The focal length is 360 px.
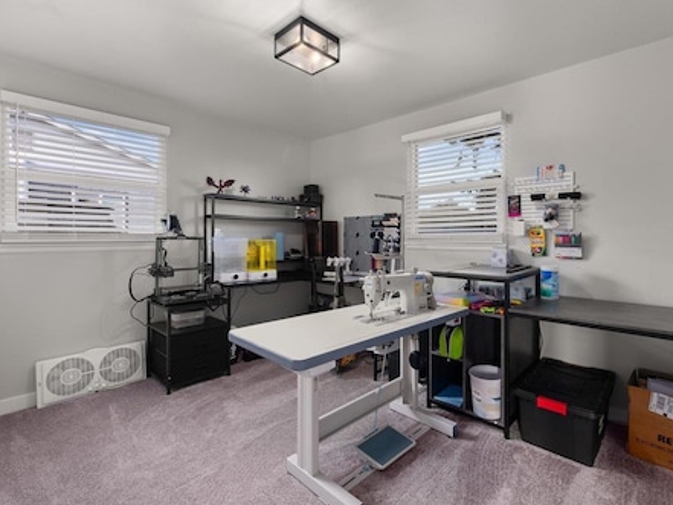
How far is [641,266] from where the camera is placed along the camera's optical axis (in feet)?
7.00

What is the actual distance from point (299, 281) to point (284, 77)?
7.41 feet

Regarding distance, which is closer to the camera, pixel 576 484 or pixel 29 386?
pixel 576 484

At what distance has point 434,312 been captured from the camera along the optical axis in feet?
6.92

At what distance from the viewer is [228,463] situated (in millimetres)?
2197

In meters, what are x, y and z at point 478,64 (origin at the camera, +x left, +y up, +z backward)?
(-1.07, 1.40, -2.49)

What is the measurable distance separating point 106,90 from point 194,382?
2539 millimetres

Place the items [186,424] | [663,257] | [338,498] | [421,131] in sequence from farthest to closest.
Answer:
[421,131] > [186,424] > [663,257] > [338,498]

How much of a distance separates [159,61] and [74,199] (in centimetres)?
131

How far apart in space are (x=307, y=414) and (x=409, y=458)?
70 cm

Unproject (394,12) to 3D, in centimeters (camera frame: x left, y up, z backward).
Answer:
(-35, 137, -198)

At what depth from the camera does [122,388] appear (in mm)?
3302

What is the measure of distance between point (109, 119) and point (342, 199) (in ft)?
7.40

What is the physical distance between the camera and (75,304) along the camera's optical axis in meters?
3.26

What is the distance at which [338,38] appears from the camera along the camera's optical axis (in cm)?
230

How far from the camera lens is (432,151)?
134 inches

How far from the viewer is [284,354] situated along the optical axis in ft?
4.83

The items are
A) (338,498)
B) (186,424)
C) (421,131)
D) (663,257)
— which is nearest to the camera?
(338,498)

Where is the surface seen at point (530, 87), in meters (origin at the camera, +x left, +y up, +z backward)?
(-1.57, 1.32, -2.64)

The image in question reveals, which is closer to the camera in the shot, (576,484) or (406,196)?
(576,484)

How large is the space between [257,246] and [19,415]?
6.80ft

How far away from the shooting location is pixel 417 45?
230cm
